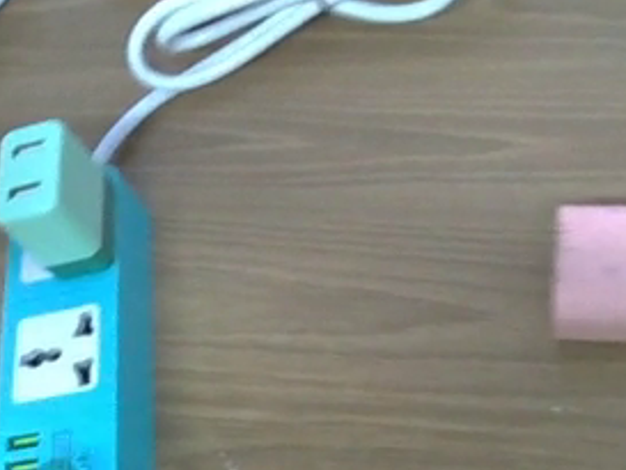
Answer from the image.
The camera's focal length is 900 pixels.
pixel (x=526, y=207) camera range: 33 centimeters
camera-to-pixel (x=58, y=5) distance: 46 centimeters
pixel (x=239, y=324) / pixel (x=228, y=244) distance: 4 centimeters
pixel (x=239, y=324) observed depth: 34 centimeters
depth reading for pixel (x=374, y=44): 39 centimeters
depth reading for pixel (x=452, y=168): 35 centimeters
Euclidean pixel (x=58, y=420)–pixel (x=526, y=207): 18 centimeters
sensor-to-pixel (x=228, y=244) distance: 36 centimeters
